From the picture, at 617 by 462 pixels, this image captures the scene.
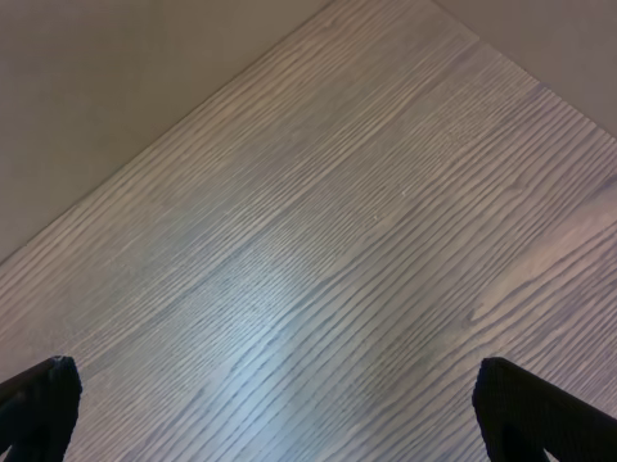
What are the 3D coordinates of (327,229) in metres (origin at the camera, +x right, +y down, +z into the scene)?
(0.019, -0.002, 0.451)

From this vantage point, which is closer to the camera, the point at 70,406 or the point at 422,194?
the point at 70,406

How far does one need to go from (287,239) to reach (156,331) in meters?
0.17

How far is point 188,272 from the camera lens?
0.44 meters

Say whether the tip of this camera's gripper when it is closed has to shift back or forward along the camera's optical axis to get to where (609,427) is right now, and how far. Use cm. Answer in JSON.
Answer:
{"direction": "back", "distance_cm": 2.8}

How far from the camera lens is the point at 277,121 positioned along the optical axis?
48.7 cm

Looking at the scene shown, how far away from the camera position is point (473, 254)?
0.44m

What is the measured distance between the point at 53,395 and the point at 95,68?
1.134 ft

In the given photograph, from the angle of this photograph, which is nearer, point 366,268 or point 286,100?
point 366,268

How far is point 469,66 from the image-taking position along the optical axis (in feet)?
1.66

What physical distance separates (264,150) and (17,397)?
0.42 metres

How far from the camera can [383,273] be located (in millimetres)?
438

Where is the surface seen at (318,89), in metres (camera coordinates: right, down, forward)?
(0.010, -0.169, 0.498)

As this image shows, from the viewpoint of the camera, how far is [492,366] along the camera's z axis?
9.3 cm

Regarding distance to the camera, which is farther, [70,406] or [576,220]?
[576,220]

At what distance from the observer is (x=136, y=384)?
1.337 feet

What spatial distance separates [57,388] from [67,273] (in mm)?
415

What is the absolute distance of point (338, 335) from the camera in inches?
16.57

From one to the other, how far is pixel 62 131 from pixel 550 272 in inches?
19.50

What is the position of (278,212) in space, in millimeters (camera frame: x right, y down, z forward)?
(-34, -20, 457)

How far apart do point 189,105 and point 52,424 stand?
1.472ft

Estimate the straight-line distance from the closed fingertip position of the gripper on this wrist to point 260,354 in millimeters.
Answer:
336

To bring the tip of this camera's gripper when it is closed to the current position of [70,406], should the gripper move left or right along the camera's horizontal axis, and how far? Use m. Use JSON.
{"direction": "left", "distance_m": 0.044}

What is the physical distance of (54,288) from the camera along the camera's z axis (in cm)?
43.4

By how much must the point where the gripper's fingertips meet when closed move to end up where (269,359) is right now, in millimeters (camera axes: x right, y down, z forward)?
(-31, 94, 320)
